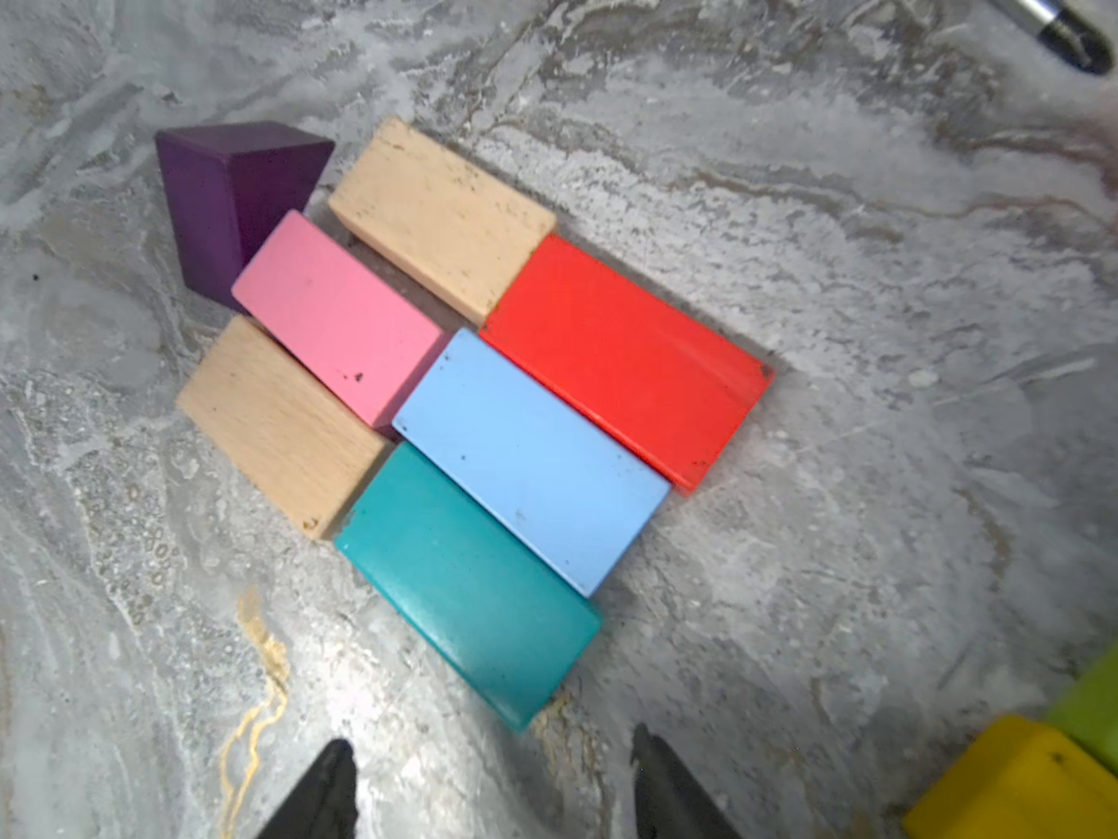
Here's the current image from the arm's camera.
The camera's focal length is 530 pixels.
Find the true width of the pink brick. (in mm) No need to be exact.
Answer: 28 mm
